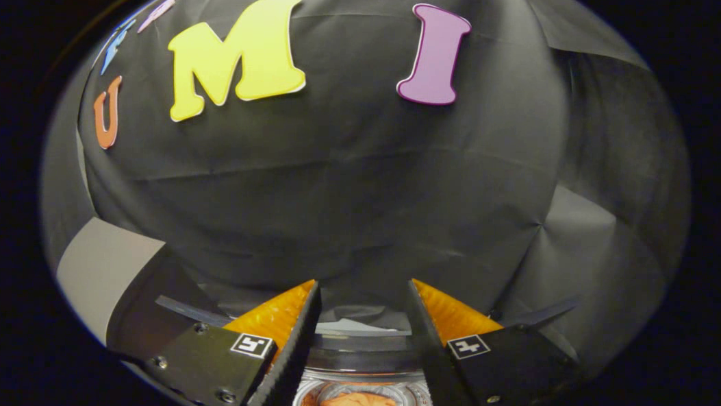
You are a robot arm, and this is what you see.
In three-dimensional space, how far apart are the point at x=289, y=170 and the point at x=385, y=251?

Around 36.7 centimetres

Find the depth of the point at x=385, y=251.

Around 62.4 centimetres

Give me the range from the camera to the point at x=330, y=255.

Around 62.3 centimetres

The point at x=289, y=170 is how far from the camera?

Around 46.7 centimetres

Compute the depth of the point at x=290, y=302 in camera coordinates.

Around 11.6 centimetres

